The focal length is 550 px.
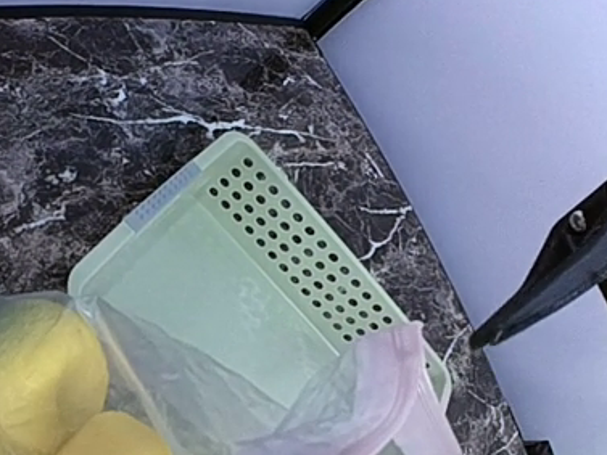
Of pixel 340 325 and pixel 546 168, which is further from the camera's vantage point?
pixel 546 168

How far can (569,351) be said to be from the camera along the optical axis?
70.9cm

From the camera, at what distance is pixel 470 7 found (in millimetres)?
691

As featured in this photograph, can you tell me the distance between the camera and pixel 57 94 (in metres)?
0.423

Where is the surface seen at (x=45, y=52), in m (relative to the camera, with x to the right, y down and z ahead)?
(-0.222, -0.158, 0.433)

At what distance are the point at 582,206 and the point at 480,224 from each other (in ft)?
1.987

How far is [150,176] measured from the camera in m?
0.454

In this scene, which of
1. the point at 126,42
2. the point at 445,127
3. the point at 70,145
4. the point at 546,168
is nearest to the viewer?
the point at 70,145

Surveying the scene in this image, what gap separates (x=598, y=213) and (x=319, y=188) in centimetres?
45.5

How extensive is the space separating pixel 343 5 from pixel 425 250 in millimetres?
375

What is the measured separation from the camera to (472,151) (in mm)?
739

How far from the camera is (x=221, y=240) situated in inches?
18.41

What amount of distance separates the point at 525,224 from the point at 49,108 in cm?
59.9

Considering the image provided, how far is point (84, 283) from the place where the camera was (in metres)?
0.280

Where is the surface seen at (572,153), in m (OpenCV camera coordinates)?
(0.349, -0.097, 0.656)

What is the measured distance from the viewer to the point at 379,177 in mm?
705

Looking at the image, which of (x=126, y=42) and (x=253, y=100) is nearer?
(x=126, y=42)

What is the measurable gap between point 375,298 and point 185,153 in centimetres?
21.3

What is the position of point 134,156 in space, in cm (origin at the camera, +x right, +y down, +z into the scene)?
(-14.2, -6.1, 44.9)

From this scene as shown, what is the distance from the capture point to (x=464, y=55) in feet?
2.343

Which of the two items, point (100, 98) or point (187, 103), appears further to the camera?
point (187, 103)

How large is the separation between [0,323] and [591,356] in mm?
733

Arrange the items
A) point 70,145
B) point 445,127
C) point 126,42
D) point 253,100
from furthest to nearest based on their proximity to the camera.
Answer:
point 445,127
point 253,100
point 126,42
point 70,145
